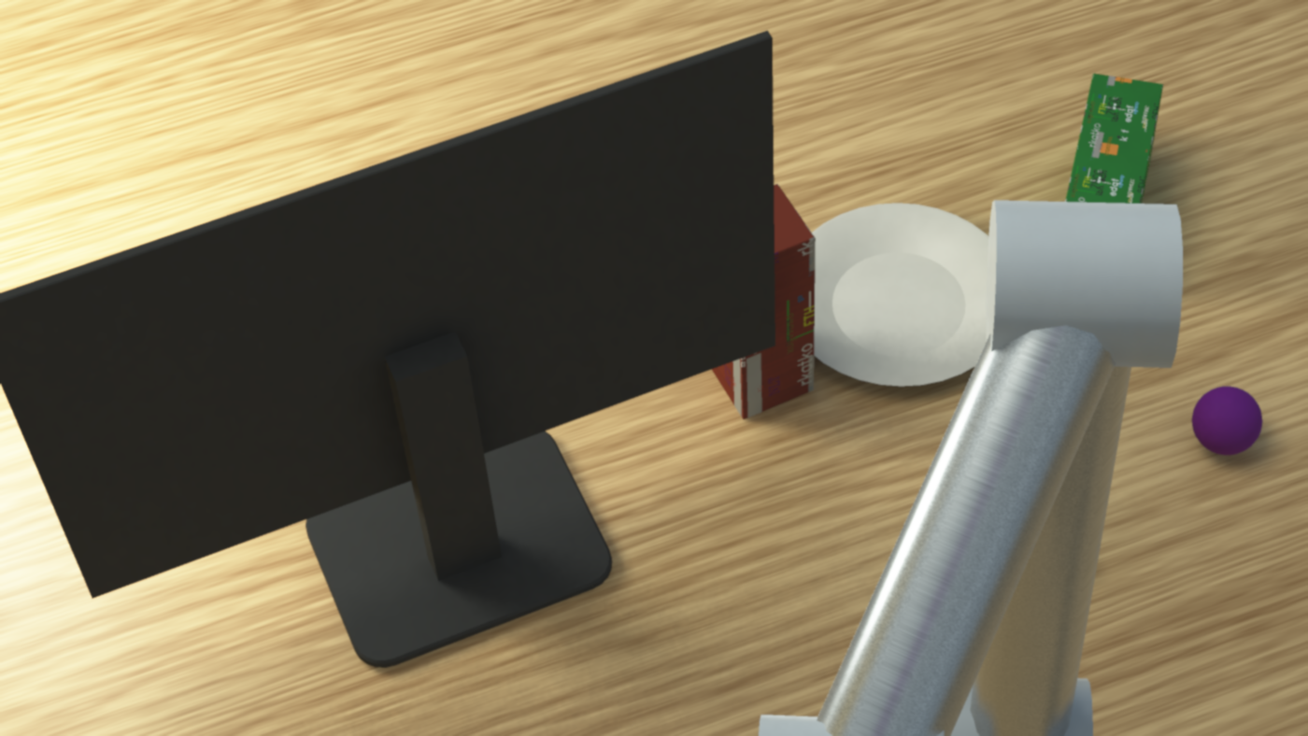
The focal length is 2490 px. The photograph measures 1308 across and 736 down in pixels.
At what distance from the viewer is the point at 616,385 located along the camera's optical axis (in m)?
1.954

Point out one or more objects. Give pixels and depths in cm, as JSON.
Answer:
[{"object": "monitor", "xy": [408, 353], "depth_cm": 181.0}]

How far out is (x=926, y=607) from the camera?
128.4cm

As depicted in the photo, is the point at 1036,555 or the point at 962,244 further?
the point at 962,244

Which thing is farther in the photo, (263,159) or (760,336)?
(263,159)

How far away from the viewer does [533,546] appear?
2026mm

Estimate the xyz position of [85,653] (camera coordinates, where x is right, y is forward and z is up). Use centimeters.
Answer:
(-45.5, 199.6, -22.8)

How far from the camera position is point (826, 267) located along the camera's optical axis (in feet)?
7.177

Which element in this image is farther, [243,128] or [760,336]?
[243,128]

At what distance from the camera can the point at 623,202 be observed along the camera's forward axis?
1.790 meters

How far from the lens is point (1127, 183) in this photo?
2117 millimetres

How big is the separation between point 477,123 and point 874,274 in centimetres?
40.8

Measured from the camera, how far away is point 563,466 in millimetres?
2072

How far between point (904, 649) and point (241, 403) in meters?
0.669

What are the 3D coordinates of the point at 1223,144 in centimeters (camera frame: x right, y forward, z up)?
(51.7, 226.6, 20.3)

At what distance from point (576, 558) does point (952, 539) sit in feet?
2.508

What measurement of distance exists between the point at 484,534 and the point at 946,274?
48.9cm

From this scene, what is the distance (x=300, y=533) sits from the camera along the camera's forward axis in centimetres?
205.6
